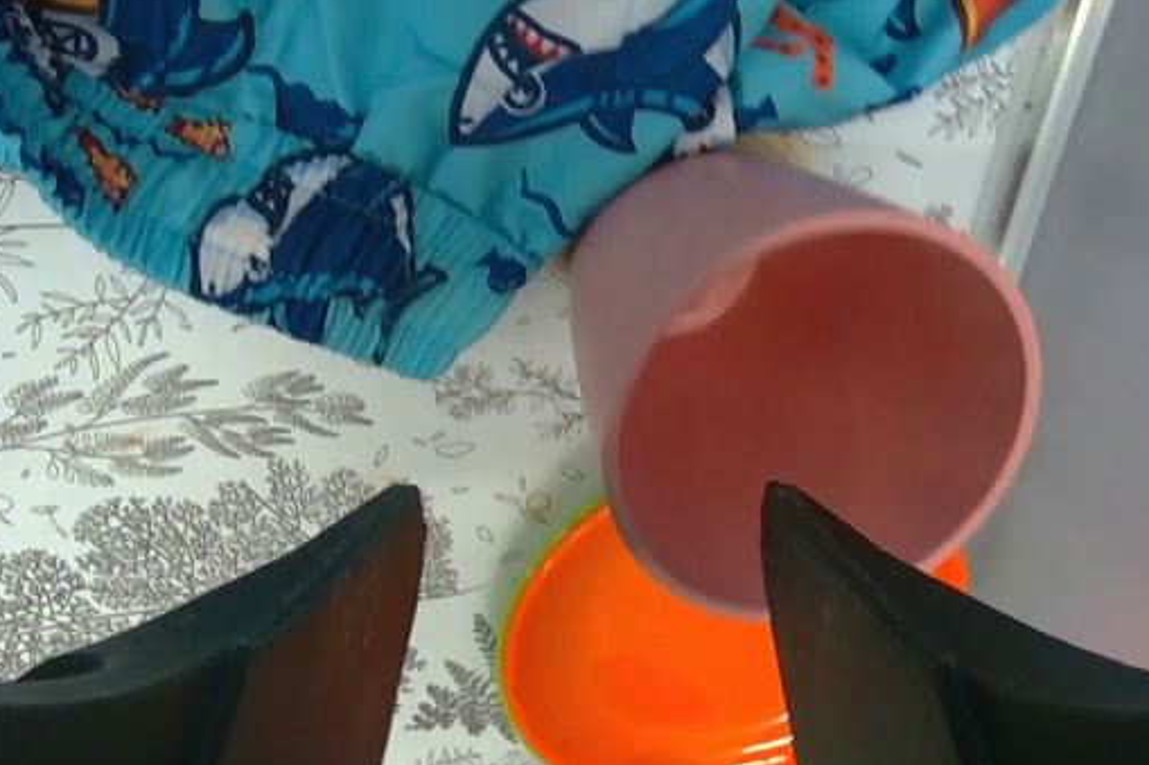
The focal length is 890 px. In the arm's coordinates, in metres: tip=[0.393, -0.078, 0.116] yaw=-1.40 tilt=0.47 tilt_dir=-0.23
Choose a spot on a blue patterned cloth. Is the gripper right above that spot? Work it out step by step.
Blue patterned cloth: pixel (335, 80)
Going straight down, the gripper lands at: (522, 300)
Gap right in the picture ~ -0.040 m
Gap up in the picture ~ 0.060 m
Picture right, in the arm's axes = (cos(yaw), sin(yaw)) = (cos(-1.40), sin(-1.40)) = (0.170, -0.985)
Picture up, in the arm's axes = (-sin(yaw), cos(yaw)) = (0.985, 0.170)
Move = gap right * picture right + gap up * picture up = -0.040 * (0.170, -0.985) + 0.060 * (0.985, 0.170) = (0.052, 0.050) m
New position = tip + move = (0.393, -0.078) + (0.052, 0.050) = (0.445, -0.028) m
Distance to move = sqrt(0.052**2 + 0.050**2) = 0.072 m
Lined up (within 0.02 m)? 0.072 >= 0.02, so no
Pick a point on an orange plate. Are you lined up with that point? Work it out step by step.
Orange plate: pixel (639, 693)
Going straight down, the gripper lands at: (522, 300)
Gap right in the picture ~ 0.033 m
Gap up in the picture ~ -0.140 m
Picture right, in the arm's axes = (cos(yaw), sin(yaw)) = (cos(-1.40), sin(-1.40)) = (0.170, -0.985)
Picture up, in the arm's axes = (-sin(yaw), cos(yaw)) = (0.985, 0.170)
Move = gap right * picture right + gap up * picture up = 0.033 * (0.170, -0.985) + (-0.140) * (0.985, 0.170) = (-0.132, -0.056) m
New position = tip + move = (0.393, -0.078) + (-0.132, -0.056) = (0.261, -0.134) m
Distance to move = sqrt((-0.132)**2 + (-0.056)**2) = 0.143 m
Lined up (within 0.02 m)? 0.143 >= 0.02, so no
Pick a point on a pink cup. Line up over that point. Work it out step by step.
Pink cup: pixel (786, 328)
Going straight down, the gripper lands at: (522, 300)
Gap right in the picture ~ 0.062 m
Gap up in the picture ~ 0.000 m
Picture right, in the arm's axes = (cos(yaw), sin(yaw)) = (cos(-1.40), sin(-1.40)) = (0.170, -0.985)
Picture up, in the arm's axes = (-sin(yaw), cos(yaw)) = (0.985, 0.170)
Move = gap right * picture right + gap up * picture up = 0.062 * (0.170, -0.985) + 0.000 * (0.985, 0.170) = (0.011, -0.061) m
New position = tip + move = (0.393, -0.078) + (0.011, -0.061) = (0.404, -0.139) m
Distance to move = sqrt(0.011**2 + (-0.061)**2) = 0.062 m
Lined up to begin with (within 0.02 m)? 0.062 >= 0.02, so no
